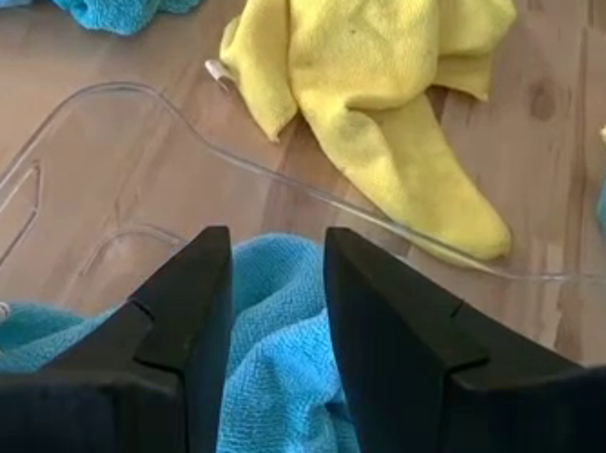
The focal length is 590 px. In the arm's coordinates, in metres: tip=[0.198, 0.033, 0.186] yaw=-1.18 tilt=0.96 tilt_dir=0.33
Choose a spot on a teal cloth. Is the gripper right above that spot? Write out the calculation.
Teal cloth: at (285, 423)
Where the gripper would land: (214, 441)
Gap right in the image ≈ 0.026 m
Gap up in the image ≈ -0.001 m
Image right, in the arm's axes = (cos(yaw), sin(yaw)) = (cos(-1.18), sin(-1.18)) = (0.381, -0.925)
Image up, in the arm's axes = (-sin(yaw), cos(yaw)) = (0.925, 0.381)
Move = gap right × image right + gap up × image up = 0.026 × (0.381, -0.925) + (-0.001) × (0.925, 0.381) = (0.009, -0.024) m
Target = tip + move = (0.198, 0.033) + (0.009, -0.024) = (0.207, 0.009) m
Distance to move = √(0.009² + (-0.024)²) = 0.026 m
Lined up (within 0.02 m)? 0.026 ≥ 0.02, so no
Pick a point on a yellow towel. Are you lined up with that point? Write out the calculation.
Yellow towel: at (361, 29)
Where the gripper would land: (214, 441)
Gap right in the image ≈ 0.088 m
Gap up in the image ≈ 0.238 m
Image right, in the arm's axes = (cos(yaw), sin(yaw)) = (cos(-1.18), sin(-1.18)) = (0.381, -0.925)
Image up, in the arm's axes = (-sin(yaw), cos(yaw)) = (0.925, 0.381)
Move = gap right × image right + gap up × image up = 0.088 × (0.381, -0.925) + 0.238 × (0.925, 0.381) = (0.254, 0.009) m
Target = tip + move = (0.198, 0.033) + (0.254, 0.009) = (0.452, 0.042) m
Distance to move = √(0.254² + 0.009²) = 0.254 m
Lined up (within 0.02 m)? 0.254 ≥ 0.02, so no
